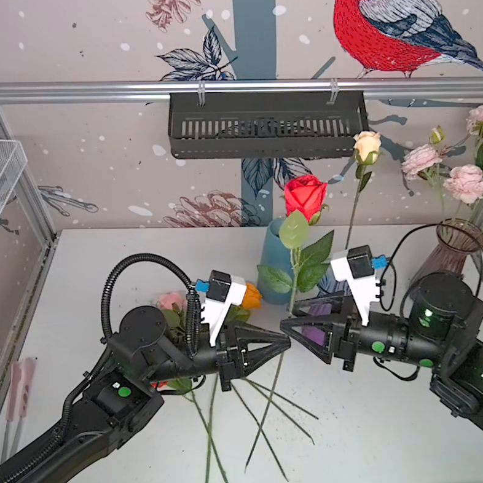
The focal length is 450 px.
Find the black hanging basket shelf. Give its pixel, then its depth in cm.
(247, 122), 110.3 cm
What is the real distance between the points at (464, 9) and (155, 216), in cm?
86.7
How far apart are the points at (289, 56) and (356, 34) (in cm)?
14.2
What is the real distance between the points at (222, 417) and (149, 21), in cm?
80.5
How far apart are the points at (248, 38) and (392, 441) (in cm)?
86.1
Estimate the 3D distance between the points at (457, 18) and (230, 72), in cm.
46.6
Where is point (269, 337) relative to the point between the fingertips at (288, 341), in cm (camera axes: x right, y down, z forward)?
-2.7, -0.7, -1.4
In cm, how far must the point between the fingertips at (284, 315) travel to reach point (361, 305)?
10.9
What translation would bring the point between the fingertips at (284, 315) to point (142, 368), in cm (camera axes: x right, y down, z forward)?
-18.1, 5.8, -6.4
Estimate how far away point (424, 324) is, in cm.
50.5
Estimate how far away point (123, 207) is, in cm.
124.9
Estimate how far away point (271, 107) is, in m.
0.980
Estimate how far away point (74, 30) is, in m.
0.896
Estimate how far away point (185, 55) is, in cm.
94.4
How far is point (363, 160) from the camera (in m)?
0.798
